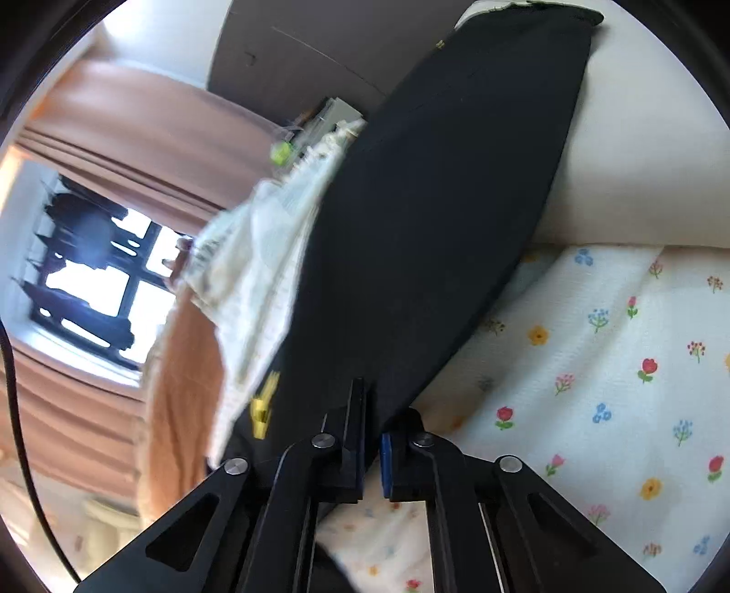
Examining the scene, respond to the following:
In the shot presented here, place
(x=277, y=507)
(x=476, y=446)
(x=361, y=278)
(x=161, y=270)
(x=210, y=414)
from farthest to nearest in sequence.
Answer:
1. (x=161, y=270)
2. (x=210, y=414)
3. (x=361, y=278)
4. (x=476, y=446)
5. (x=277, y=507)

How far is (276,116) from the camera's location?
1.312 meters

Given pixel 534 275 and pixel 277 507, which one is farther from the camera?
pixel 534 275

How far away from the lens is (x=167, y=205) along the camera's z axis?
100.6 centimetres

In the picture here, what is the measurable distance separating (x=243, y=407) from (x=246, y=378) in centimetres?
4.3

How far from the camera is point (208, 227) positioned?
0.894 metres

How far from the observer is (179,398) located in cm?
57.3

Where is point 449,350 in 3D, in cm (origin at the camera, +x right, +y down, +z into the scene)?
(2.6, 1.2, 8.8)

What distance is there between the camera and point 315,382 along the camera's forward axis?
13.8 cm

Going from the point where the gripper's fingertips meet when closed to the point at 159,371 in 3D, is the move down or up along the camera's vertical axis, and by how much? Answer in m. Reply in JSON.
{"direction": "down", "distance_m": 0.120}

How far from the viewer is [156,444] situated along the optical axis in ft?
1.793

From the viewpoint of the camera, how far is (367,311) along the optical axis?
120mm

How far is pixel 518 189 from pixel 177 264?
7.007 ft

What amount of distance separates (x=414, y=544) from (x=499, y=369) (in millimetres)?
80

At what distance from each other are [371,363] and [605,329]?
87 mm

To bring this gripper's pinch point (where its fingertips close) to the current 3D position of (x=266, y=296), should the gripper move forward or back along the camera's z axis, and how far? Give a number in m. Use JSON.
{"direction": "forward", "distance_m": 0.229}

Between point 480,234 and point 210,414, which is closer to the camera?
point 480,234

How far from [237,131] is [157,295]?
4.813 ft

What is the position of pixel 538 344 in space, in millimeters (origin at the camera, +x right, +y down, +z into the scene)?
(56, 10, 81)

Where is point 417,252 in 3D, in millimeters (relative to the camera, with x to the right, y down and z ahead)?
(19, -24, 107)

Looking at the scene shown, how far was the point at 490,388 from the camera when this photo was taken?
8.9cm

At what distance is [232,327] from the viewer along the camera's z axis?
0.432 m

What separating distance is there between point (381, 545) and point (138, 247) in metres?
2.352

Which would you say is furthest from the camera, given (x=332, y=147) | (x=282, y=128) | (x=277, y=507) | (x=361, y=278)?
(x=282, y=128)

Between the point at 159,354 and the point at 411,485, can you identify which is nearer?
the point at 411,485

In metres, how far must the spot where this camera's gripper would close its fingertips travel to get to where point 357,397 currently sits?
0.029

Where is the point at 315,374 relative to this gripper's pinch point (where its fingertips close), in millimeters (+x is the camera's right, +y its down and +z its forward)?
(-28, -6, 10)
